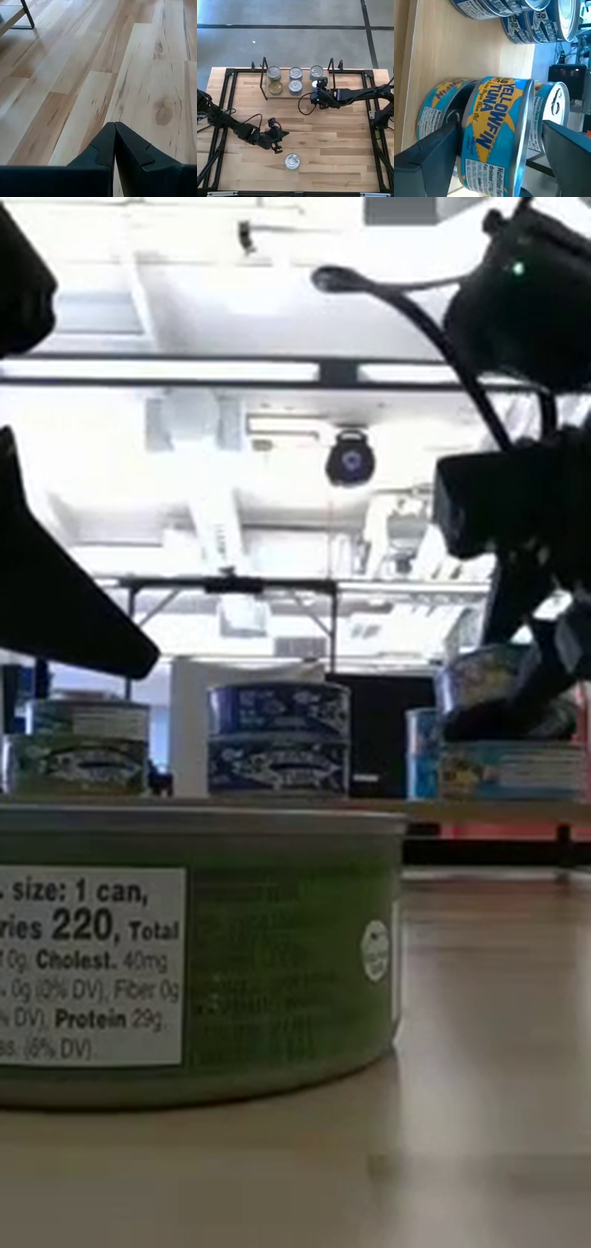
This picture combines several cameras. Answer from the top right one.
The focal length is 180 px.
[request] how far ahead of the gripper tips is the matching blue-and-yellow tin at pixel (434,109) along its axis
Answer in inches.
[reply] 1.0
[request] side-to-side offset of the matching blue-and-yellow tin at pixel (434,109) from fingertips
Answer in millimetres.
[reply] 48 left
